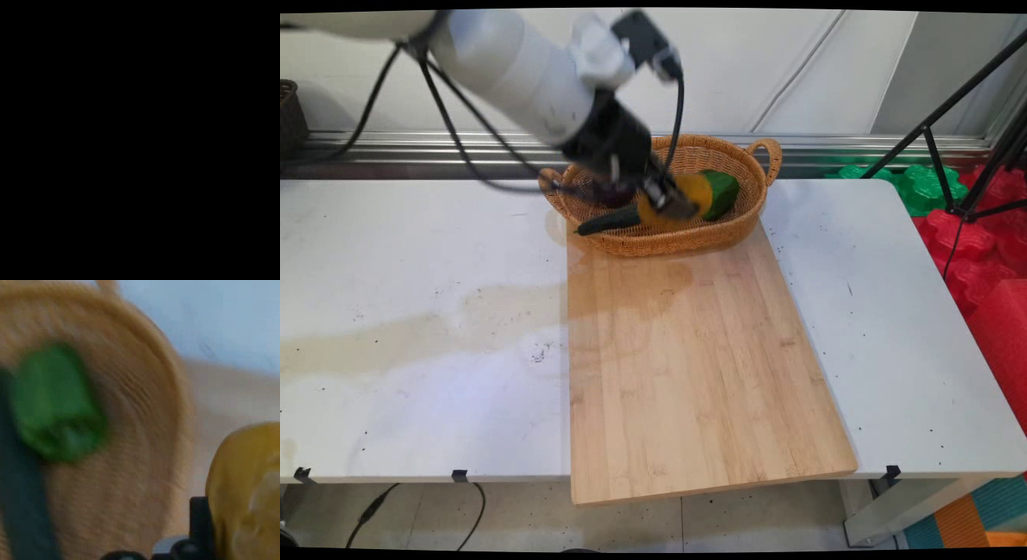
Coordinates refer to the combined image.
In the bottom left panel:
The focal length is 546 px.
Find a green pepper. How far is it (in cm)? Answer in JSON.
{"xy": [57, 405], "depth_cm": 40.5}
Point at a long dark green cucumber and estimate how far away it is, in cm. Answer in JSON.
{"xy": [20, 504], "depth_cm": 40.5}
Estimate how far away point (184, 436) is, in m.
0.38
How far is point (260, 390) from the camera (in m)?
0.48
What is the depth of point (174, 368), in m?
0.41
